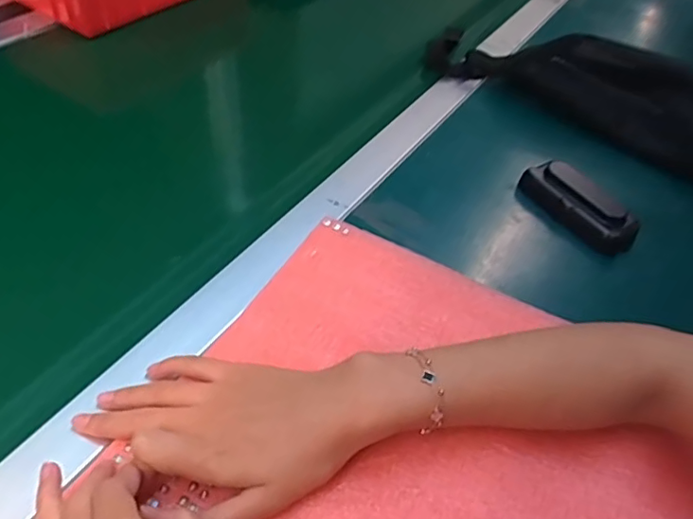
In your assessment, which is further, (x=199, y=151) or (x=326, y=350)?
(x=199, y=151)

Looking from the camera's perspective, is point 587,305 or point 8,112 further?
point 8,112

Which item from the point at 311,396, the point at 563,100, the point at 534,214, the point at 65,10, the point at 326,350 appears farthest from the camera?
the point at 65,10

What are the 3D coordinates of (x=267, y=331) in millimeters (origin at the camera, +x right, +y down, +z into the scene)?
(-53, 48, 381)

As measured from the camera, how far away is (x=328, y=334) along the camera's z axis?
383 millimetres

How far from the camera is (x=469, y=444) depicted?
0.34 m

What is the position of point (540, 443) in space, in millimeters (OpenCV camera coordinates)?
(118, 112, 347)

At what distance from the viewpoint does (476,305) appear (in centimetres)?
41.4

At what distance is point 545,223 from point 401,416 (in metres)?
0.27

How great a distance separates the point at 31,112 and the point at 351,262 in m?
0.50

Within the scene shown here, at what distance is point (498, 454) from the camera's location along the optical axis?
340 millimetres

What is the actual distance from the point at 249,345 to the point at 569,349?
199 mm

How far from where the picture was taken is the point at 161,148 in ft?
3.87

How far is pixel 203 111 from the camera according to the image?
1.16 metres

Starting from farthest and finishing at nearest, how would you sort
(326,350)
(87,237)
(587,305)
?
(87,237) > (587,305) > (326,350)

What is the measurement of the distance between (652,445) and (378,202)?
267 millimetres

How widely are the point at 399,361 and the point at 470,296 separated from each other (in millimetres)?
114

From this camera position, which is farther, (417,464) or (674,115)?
(674,115)

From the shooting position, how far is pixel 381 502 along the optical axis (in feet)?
1.03

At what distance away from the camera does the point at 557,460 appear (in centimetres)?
34.1

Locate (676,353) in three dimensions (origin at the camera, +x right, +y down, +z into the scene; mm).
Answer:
(187, 53, 324)

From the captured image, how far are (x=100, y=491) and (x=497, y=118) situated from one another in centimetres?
46.7

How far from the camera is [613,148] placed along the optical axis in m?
0.56
